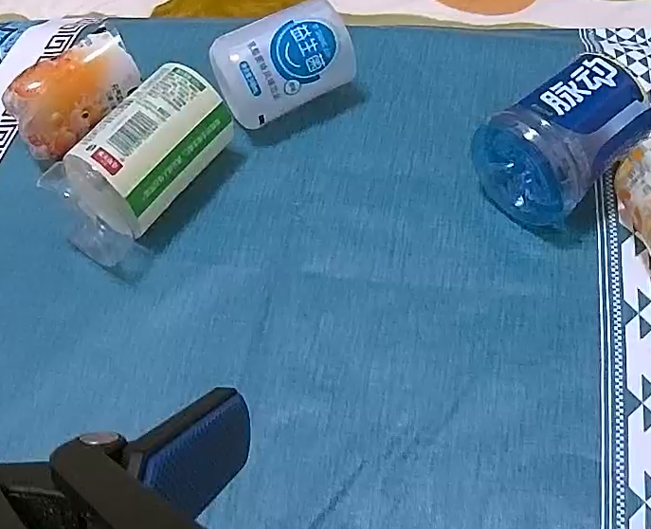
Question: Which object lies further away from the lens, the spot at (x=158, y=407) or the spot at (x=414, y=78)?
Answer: the spot at (x=414, y=78)

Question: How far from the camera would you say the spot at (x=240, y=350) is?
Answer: approx. 337 millimetres

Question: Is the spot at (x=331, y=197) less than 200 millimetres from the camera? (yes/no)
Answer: no

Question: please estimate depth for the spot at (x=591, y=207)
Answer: approx. 355 millimetres

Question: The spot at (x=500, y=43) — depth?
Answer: approx. 441 millimetres

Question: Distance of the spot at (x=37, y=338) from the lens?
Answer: approx. 357 millimetres

